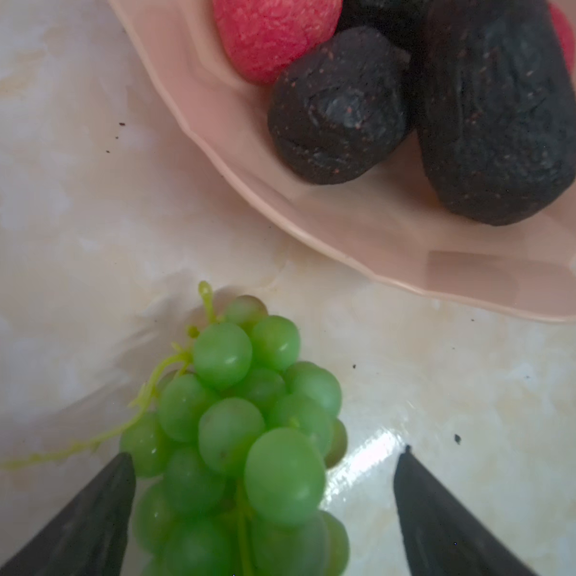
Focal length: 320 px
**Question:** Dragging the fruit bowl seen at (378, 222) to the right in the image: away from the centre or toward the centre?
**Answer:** away from the centre

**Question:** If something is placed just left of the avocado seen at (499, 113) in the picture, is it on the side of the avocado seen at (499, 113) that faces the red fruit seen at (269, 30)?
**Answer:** yes

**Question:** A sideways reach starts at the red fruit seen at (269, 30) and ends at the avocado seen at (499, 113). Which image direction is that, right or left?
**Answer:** right

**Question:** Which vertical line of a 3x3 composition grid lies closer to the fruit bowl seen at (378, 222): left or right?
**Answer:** right

